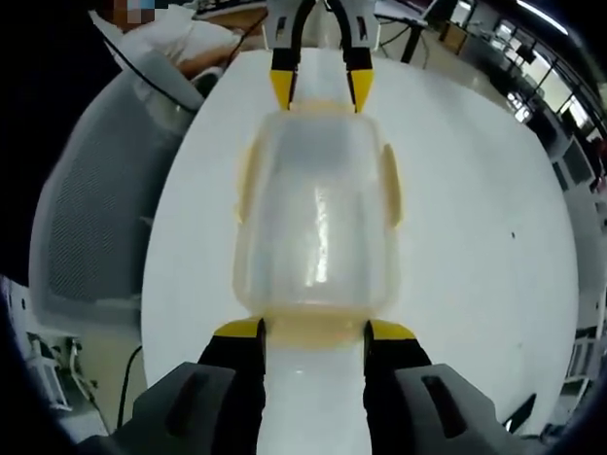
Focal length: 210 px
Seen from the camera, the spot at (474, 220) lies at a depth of 23 centimeters.
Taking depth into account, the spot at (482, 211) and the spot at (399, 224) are 17 centimeters apart.
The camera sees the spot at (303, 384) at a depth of 17 centimeters.
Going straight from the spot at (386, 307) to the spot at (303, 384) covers 12 centimeters.
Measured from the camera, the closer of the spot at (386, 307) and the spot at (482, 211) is the spot at (386, 307).
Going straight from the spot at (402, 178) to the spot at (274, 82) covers 20 centimeters.
